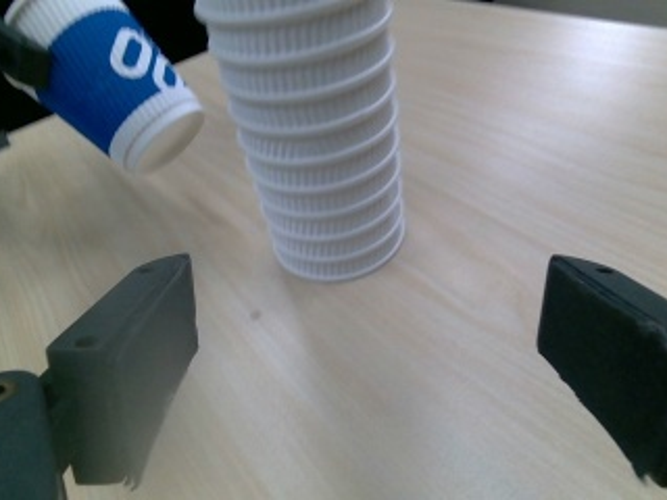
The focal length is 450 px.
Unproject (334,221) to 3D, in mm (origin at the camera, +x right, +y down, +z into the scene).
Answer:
(0, -13, 216)

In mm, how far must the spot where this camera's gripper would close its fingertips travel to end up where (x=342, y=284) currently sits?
130

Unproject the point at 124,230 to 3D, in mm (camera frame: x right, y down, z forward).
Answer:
(-145, -14, 310)

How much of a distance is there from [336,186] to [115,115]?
0.130 metres

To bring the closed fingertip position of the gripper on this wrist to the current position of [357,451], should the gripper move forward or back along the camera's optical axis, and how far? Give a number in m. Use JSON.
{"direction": "forward", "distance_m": 0.065}

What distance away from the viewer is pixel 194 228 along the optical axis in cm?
29.9

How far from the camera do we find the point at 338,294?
9.35 inches

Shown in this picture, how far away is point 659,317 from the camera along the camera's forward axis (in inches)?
2.82

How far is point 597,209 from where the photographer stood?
25.5 centimetres

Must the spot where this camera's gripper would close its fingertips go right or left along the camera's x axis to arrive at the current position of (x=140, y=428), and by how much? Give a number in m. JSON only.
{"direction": "left", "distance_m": 0.038}

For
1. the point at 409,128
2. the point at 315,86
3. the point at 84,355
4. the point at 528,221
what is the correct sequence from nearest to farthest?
1. the point at 84,355
2. the point at 315,86
3. the point at 528,221
4. the point at 409,128

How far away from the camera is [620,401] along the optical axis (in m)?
0.077

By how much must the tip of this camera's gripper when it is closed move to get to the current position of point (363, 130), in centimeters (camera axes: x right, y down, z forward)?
(0.6, -5.7, 7.8)

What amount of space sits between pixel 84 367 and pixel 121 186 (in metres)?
0.326

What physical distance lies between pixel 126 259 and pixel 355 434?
18.7 cm

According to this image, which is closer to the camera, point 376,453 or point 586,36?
point 376,453

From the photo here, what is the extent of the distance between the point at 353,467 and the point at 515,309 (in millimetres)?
105

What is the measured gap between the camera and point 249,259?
0.268 m

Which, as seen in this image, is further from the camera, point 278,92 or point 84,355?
point 278,92

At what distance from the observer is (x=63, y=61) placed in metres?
0.228

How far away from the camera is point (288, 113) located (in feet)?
0.587

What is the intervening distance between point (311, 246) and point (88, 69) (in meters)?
0.147

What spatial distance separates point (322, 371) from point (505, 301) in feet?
0.309

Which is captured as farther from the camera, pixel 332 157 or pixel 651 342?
pixel 332 157

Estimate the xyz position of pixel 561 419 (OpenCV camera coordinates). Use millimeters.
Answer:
(88, 65, 175)

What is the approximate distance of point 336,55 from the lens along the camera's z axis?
167 millimetres

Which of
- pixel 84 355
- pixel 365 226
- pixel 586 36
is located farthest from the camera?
pixel 586 36
